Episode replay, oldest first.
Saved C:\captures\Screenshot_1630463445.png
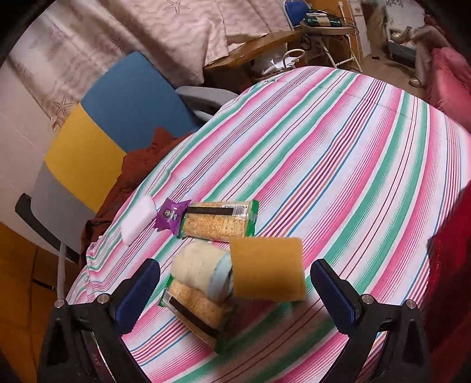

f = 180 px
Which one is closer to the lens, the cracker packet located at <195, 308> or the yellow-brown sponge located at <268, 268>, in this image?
yellow-brown sponge
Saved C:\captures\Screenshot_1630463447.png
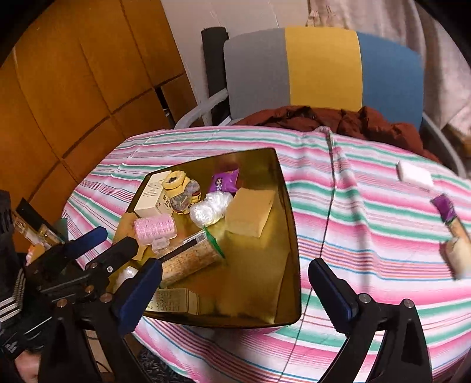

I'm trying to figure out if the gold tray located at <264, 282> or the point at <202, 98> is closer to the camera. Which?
gold tray located at <264, 282>
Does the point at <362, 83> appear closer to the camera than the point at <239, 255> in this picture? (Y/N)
N
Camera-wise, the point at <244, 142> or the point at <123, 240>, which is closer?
point at <123, 240>
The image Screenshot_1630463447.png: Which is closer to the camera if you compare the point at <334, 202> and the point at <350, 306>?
point at <350, 306>
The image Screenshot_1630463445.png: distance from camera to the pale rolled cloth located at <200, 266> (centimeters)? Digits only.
17.4
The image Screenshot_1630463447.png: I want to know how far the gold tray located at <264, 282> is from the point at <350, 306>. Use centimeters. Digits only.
16.0
